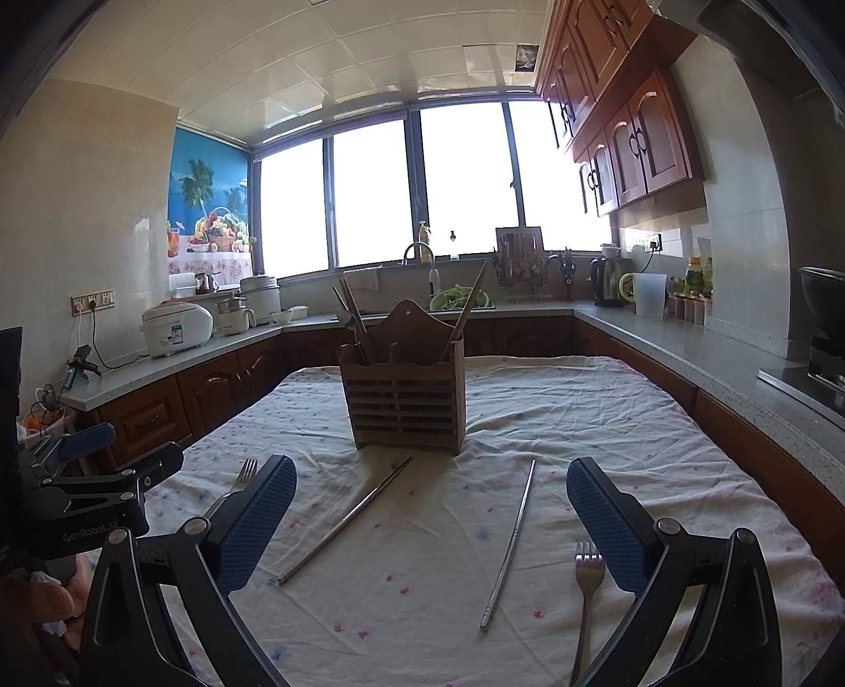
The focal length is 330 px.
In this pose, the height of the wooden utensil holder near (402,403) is 116 mm.
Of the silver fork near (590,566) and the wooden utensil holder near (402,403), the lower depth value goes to the silver fork.
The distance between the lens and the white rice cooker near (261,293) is 1743 mm.
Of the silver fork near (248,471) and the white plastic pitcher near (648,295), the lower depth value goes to the silver fork.
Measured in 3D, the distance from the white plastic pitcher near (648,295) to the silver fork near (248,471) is 1188 mm.
